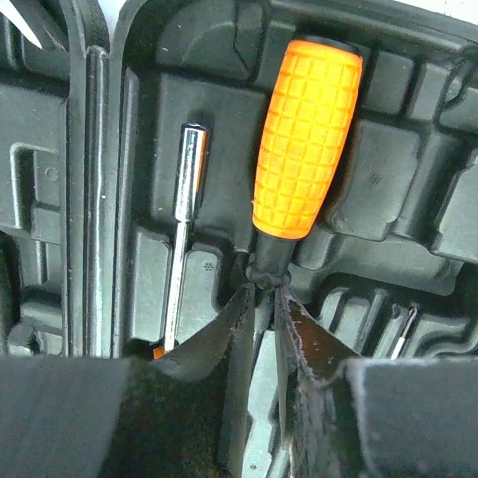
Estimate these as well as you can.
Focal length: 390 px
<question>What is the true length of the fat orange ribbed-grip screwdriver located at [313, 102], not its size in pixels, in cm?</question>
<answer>8.5 cm</answer>
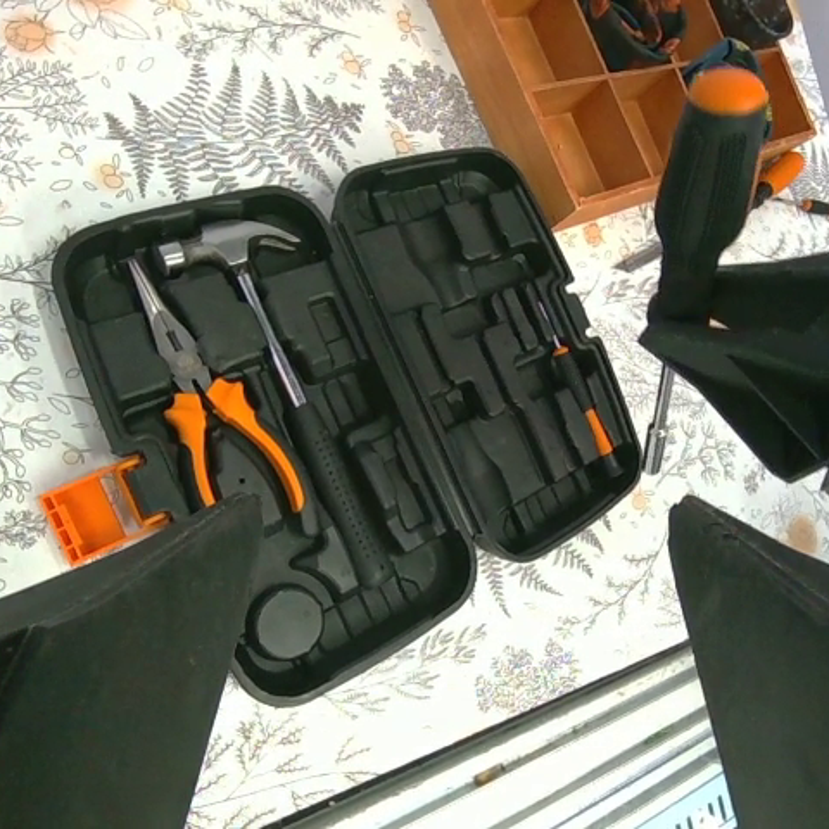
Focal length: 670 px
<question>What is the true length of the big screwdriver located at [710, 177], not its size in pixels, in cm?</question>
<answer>8.7 cm</answer>
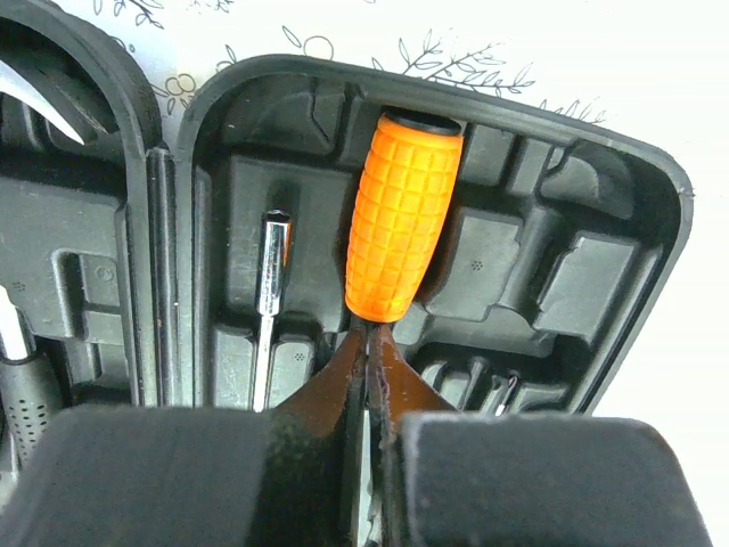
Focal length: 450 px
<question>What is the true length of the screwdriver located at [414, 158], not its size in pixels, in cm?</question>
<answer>5.2 cm</answer>
